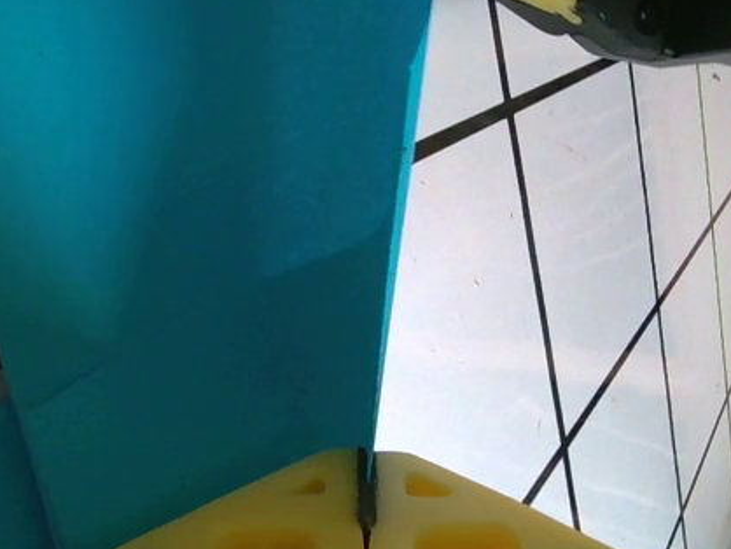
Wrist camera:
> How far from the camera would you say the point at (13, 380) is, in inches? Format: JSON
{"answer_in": 3.1}
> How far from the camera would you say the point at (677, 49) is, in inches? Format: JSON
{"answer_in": 4.8}
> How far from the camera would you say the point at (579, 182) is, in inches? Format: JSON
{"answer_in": 8.3}
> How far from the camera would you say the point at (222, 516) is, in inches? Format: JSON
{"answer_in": 2.9}
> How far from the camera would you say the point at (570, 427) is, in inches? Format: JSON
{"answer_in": 8.3}
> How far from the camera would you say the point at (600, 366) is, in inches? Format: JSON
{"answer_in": 9.0}
